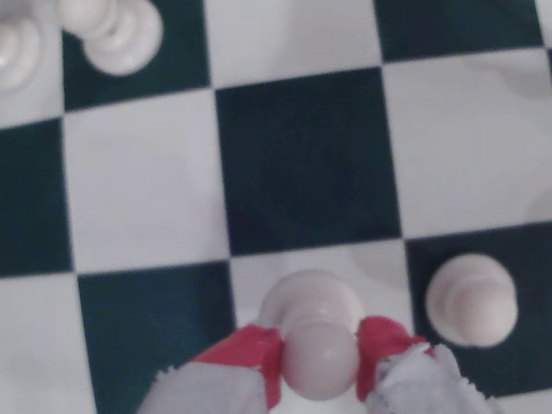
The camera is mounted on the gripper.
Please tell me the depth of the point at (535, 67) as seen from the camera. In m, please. 0.146 m
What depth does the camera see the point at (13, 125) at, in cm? 16.5 cm
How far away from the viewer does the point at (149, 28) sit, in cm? 15.5 cm
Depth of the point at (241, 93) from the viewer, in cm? 15.6 cm
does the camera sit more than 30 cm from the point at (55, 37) no
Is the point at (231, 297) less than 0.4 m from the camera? yes
